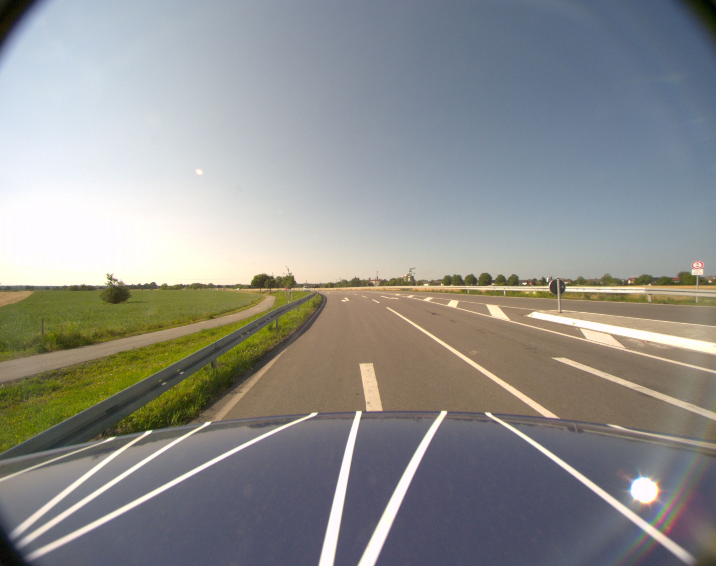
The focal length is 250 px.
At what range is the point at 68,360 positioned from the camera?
8.69m

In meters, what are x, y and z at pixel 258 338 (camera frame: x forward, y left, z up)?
(7.68, 3.07, -1.61)

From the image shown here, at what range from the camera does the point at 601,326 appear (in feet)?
23.6

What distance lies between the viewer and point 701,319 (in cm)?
827

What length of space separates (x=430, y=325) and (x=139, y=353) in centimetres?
1073

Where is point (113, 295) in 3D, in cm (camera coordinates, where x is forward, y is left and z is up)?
(5311, 5188, -211)

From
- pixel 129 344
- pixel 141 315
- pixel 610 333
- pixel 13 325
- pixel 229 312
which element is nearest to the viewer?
pixel 610 333

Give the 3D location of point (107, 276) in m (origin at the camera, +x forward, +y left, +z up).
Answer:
(54.05, 54.18, 2.02)

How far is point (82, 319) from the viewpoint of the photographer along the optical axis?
2004cm

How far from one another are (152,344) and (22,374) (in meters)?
4.11

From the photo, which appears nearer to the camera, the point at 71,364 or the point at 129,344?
the point at 71,364

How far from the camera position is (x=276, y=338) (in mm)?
7841

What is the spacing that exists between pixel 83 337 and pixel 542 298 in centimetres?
2558

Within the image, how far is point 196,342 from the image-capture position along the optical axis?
11.9 m

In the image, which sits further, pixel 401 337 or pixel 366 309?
pixel 366 309

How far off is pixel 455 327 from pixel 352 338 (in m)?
3.66

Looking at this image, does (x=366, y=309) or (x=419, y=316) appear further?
(x=366, y=309)

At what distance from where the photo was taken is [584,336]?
6.81 m

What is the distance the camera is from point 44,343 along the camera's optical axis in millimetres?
10145

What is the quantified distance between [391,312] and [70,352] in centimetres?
1367

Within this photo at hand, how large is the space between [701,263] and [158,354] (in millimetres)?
34473

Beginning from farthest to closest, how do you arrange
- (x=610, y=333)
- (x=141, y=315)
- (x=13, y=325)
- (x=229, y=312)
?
(x=229, y=312) > (x=141, y=315) > (x=13, y=325) > (x=610, y=333)

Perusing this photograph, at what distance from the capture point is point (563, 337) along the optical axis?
6821 mm
